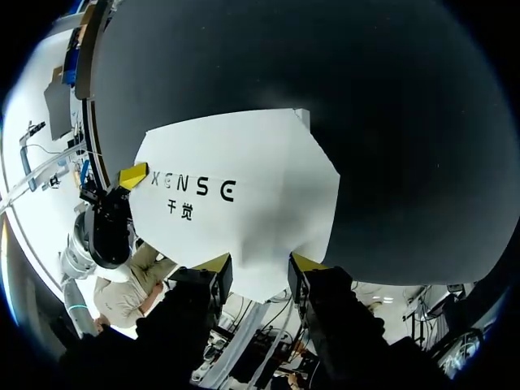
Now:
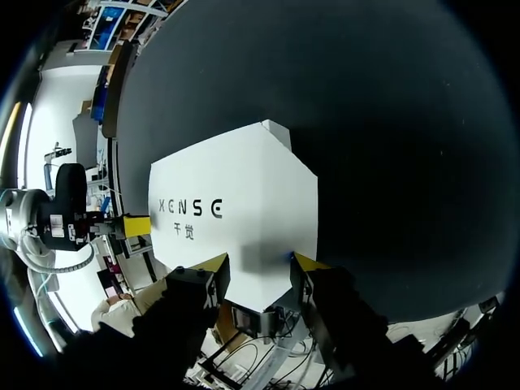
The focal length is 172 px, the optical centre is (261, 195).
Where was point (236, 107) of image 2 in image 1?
[248, 79]
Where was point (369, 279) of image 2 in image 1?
[357, 250]
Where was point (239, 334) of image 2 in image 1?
hidden
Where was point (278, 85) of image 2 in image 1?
[300, 66]
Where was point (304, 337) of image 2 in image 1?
hidden
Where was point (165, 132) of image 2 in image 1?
[155, 96]
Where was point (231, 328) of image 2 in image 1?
hidden
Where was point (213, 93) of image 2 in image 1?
[218, 59]
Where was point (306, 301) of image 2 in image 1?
on the gripper
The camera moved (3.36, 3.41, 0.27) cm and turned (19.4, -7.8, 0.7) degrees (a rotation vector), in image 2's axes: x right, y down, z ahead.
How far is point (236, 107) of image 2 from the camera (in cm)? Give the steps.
Same point in image 1: (248, 79)
Lens distortion: too large to triangulate
Estimated depth ≈ 16.4 cm
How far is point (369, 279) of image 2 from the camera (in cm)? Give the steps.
Same point in image 1: (357, 250)
Lens distortion: too large to triangulate
Estimated depth ≈ 11.6 cm
